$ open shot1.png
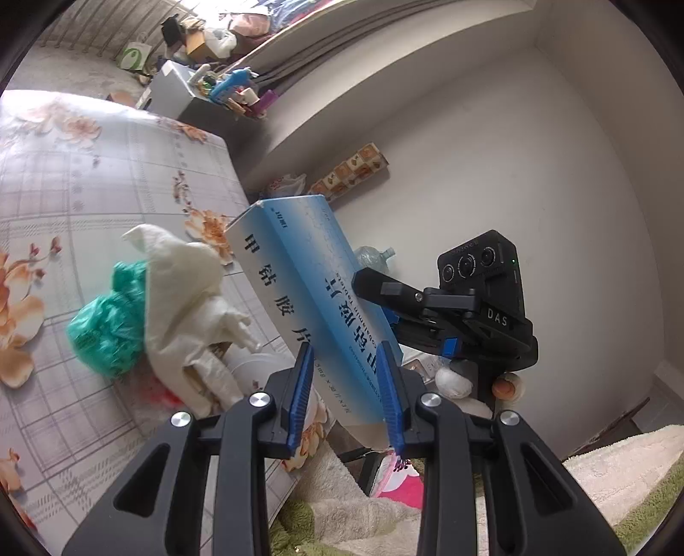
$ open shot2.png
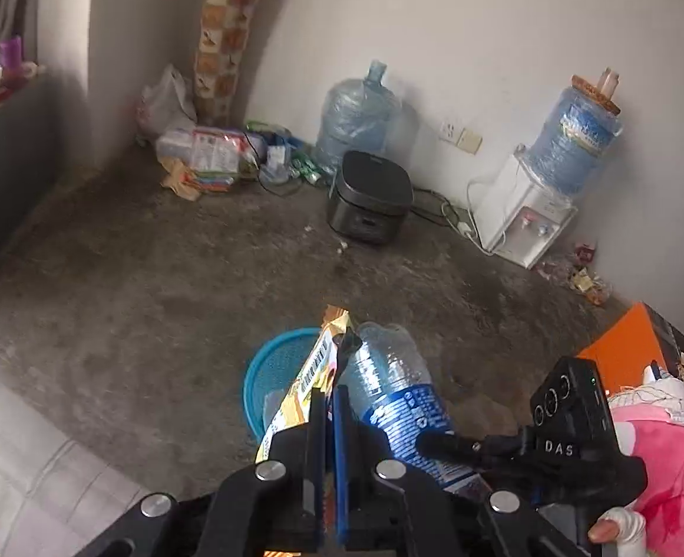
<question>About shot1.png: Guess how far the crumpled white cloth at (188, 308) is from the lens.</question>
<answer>19.1 cm</answer>
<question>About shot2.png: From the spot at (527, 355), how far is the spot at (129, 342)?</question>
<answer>116.8 cm</answer>
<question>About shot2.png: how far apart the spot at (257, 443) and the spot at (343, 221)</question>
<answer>69.5 cm</answer>
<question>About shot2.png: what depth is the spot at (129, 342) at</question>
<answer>70.1 cm</answer>
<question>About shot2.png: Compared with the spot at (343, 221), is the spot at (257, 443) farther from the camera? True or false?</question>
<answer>false</answer>
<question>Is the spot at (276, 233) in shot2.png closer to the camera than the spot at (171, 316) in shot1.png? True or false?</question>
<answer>false</answer>
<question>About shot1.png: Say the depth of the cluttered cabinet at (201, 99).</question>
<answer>69.0 cm</answer>
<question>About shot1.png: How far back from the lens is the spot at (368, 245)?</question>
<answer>185.5 cm</answer>
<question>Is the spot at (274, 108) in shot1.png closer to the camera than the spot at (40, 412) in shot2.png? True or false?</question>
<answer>false</answer>
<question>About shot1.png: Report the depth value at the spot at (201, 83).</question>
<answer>71.4 cm</answer>
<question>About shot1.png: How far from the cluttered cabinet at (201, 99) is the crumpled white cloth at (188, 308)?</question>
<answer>96.5 cm</answer>
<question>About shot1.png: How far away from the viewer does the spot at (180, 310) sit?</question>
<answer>18.1 cm</answer>
